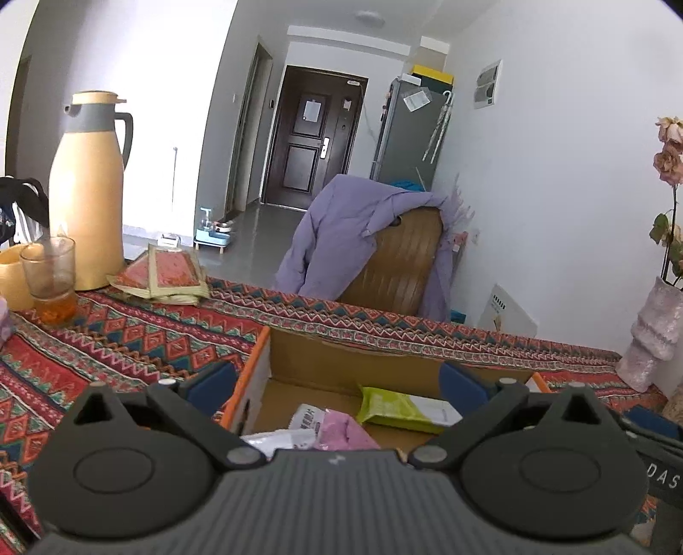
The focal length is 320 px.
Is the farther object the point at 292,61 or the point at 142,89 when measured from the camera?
the point at 292,61

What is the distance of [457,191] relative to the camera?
2146 mm

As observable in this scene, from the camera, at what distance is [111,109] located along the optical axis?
0.342 m

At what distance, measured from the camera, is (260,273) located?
93.12 inches

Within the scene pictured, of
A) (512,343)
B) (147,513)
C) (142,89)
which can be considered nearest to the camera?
(147,513)

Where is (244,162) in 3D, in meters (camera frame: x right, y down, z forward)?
(-1.143, -1.496, 3.586)

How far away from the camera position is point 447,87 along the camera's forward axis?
245.0cm

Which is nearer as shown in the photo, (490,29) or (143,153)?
(490,29)

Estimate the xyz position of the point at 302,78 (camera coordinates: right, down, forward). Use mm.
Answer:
(-511, -2930, 3840)

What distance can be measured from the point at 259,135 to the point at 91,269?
392.0 centimetres

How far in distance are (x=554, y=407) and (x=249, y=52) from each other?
346.3 centimetres

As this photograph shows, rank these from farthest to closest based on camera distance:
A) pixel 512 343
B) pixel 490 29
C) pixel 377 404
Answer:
pixel 490 29 > pixel 512 343 > pixel 377 404

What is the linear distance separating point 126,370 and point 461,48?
3.366 meters

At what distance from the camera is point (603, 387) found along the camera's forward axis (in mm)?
439

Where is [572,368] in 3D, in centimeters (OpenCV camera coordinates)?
(46.7, 16.7, 49.3)

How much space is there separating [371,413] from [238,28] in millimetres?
3032

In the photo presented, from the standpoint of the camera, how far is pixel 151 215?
243.1cm

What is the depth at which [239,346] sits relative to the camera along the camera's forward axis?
385 mm

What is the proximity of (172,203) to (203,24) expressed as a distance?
1590 mm

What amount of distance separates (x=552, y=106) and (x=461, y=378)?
155.8 cm

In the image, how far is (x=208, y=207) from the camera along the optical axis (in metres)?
2.736

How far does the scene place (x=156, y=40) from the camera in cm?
178.5

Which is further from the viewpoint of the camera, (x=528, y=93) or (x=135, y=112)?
(x=135, y=112)
